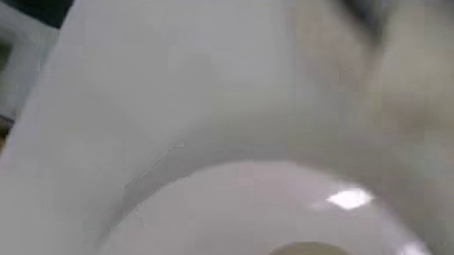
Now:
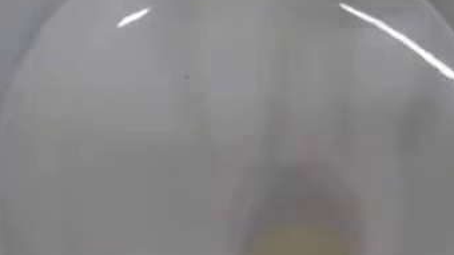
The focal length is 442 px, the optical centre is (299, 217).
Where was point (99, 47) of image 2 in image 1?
[194, 213]
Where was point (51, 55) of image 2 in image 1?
[158, 208]
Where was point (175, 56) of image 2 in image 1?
[244, 236]
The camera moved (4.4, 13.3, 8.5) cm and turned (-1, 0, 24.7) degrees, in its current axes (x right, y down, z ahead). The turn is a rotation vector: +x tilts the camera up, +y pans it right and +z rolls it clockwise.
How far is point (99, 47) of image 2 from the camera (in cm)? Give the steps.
Match in image 1: (194, 213)
Lens distortion: small
Without the rotation = (194, 213) rotated by (1, 0, -24.7) degrees = (200, 250)
Disparity in y = 250 - 47 = 203 px
Pixels from centre = 250 - 217 = 33 px
Depth = (focal length × move down - pixels from centre × move ahead) / disparity = (442 × 13.3 - 33 × 8.5) / 203 = (5878.6 - 280.5) / 203 = 5598.1 / 203 = 27.6 cm
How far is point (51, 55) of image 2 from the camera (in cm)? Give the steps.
Match in image 1: (158, 208)
Lens distortion: small
Without the rotation = (158, 208) rotated by (1, 0, -24.7) degrees = (166, 260)
Disparity in y = 260 - 55 = 205 px
Pixels from centre = 260 - 217 = 43 px
Depth = (focal length × move down - pixels from centre × move ahead) / disparity = (442 × 13.3 - 43 × 8.5) / 205 = (5878.6 - 365.5) / 205 = 5513.1 / 205 = 26.9 cm
